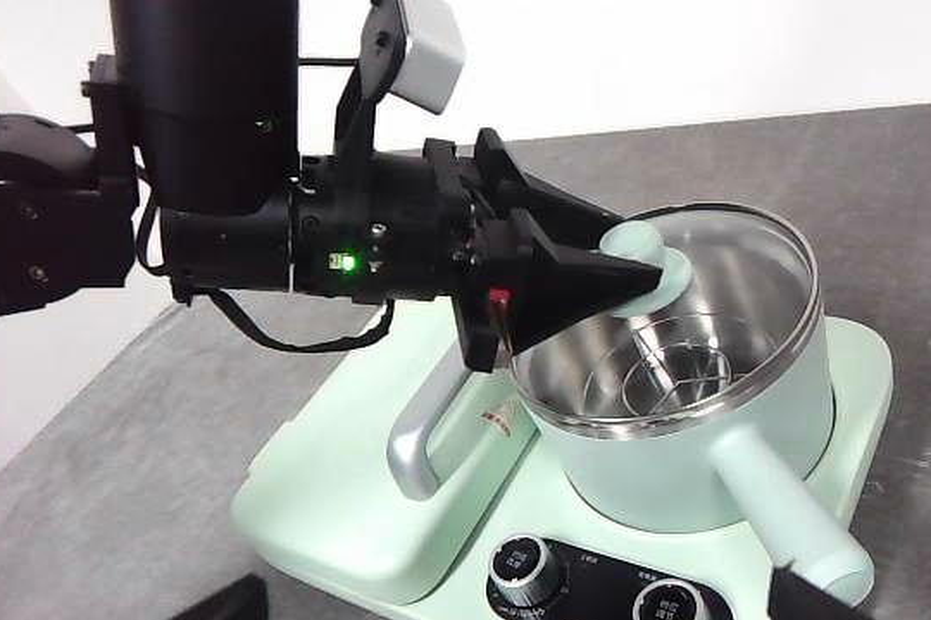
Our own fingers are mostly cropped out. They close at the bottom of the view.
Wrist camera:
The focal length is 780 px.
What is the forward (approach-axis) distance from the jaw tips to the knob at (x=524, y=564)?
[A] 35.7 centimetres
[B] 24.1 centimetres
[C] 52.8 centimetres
B
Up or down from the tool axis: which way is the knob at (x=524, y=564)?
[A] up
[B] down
B
